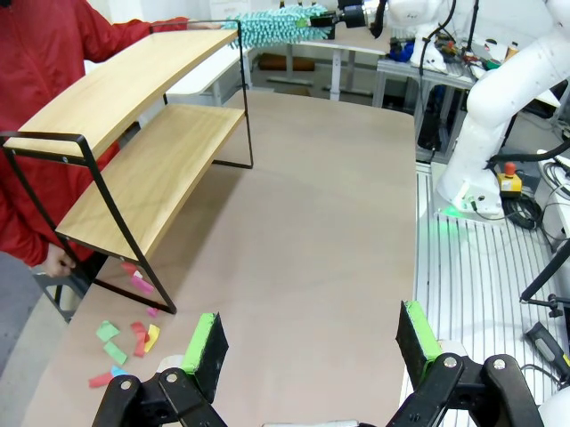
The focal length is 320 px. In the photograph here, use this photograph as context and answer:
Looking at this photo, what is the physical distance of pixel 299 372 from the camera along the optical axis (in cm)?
46.0

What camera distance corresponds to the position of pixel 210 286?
563 millimetres

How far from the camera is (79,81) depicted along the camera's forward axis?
40.8 centimetres

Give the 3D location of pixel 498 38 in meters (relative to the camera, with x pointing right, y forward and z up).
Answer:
(2.298, 2.635, 1.994)

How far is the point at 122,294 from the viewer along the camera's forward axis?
0.55 meters

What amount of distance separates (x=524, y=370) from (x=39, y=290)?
2196 millimetres

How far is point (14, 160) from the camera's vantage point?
0.33m

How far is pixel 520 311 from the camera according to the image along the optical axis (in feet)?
2.12

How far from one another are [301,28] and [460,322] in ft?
2.69

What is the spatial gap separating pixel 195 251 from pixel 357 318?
330 millimetres

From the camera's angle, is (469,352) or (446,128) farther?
(446,128)

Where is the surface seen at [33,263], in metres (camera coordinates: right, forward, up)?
(-0.632, 0.613, -0.110)

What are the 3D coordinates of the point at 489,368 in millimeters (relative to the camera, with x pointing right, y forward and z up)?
(64, 82, -48)

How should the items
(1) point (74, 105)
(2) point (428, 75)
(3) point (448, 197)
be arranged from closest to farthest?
1. (1) point (74, 105)
2. (3) point (448, 197)
3. (2) point (428, 75)

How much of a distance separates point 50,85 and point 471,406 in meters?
0.78

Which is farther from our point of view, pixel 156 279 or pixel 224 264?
pixel 224 264

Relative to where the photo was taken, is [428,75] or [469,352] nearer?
[469,352]

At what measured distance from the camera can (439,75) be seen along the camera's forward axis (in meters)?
1.62

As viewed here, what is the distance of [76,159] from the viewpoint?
27.5cm

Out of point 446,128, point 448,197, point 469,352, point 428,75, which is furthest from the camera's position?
point 446,128

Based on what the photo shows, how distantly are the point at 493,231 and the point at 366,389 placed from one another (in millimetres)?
654

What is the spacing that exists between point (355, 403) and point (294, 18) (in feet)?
2.78

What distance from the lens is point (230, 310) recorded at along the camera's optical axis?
0.53 metres
